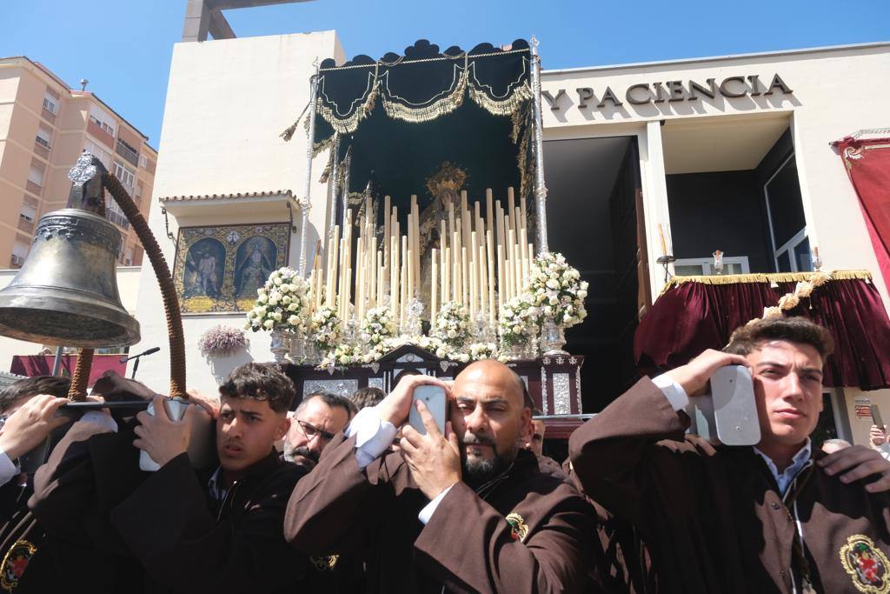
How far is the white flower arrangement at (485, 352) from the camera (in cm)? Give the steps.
Edges: (470, 353), (498, 349)
Actual span: about 29.5 cm
Span in pixels = sqrt((498 - 470)^2 + (353 - 349)^2) = 28 px
Focal length: about 580 px
Distance = focal length * actual span / span in pixels = 580 * 29.5 / 28 = 611.1 cm
